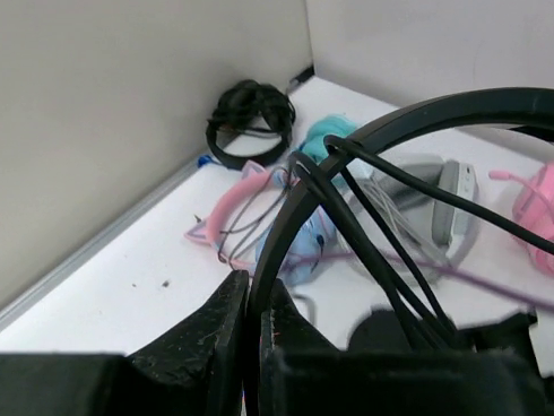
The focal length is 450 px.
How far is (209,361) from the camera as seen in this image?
7.2 centimetres

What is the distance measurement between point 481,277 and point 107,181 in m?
0.592

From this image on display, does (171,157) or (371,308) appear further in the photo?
(171,157)

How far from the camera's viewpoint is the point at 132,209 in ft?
2.582

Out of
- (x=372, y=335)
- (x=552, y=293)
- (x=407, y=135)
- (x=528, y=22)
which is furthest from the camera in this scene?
(x=528, y=22)

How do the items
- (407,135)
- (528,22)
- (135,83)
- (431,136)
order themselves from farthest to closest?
1. (431,136)
2. (135,83)
3. (528,22)
4. (407,135)

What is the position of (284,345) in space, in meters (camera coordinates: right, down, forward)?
(0.001, 0.026, 0.083)

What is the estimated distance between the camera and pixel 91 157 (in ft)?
2.293

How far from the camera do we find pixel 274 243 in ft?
0.367

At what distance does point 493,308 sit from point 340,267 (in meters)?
0.204

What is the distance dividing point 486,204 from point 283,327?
2.131 feet

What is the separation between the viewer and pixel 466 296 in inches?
22.62

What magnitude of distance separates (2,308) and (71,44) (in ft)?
1.395

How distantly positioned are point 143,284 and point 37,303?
17.2 cm

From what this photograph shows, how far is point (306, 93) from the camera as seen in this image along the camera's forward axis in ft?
3.003

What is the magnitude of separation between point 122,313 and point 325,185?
60.6 cm

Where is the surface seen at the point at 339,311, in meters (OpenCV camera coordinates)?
(0.084, 0.139, 0.590)

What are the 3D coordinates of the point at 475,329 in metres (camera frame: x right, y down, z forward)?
(0.154, 0.095, 0.340)

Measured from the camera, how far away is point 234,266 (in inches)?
24.70

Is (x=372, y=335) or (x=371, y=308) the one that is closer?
(x=372, y=335)

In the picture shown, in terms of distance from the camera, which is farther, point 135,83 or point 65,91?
point 135,83

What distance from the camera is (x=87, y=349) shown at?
0.612 metres

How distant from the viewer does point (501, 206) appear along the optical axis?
2.153 ft
